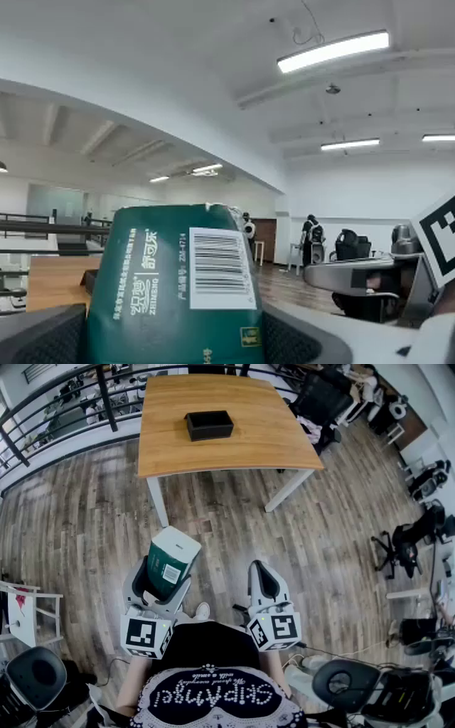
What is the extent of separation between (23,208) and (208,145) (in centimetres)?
625.6

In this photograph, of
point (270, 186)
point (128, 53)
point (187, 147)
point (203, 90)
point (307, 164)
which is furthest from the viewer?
point (307, 164)

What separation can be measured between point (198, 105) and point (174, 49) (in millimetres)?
896

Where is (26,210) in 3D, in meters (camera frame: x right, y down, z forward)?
(-6.323, 0.652, 3.671)

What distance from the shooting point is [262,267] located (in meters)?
4.992

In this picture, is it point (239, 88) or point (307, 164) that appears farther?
point (307, 164)

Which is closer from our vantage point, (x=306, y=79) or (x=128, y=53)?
(x=128, y=53)

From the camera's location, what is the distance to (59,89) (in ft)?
3.764

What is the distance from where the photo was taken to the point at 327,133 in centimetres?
441.4

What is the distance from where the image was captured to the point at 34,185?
12.930 ft

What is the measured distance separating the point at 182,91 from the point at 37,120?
4369mm

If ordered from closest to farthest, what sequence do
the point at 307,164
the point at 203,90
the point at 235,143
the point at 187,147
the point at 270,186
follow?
the point at 187,147 < the point at 203,90 < the point at 235,143 < the point at 270,186 < the point at 307,164

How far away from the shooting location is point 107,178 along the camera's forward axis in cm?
594.5

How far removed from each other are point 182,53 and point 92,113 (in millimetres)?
1738

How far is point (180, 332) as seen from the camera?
0.054m

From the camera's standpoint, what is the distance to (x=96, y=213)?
5.483 m

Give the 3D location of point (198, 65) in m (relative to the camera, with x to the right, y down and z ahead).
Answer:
(-0.368, -1.885, 2.837)

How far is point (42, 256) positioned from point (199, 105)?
2726 mm

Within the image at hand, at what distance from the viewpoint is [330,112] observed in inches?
157.69

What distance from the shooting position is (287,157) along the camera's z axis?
5587mm

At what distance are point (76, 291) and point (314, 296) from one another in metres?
3.559

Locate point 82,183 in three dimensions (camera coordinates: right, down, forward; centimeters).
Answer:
(-495.3, -11.7, 521.9)

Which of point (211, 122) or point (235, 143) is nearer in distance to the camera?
point (211, 122)
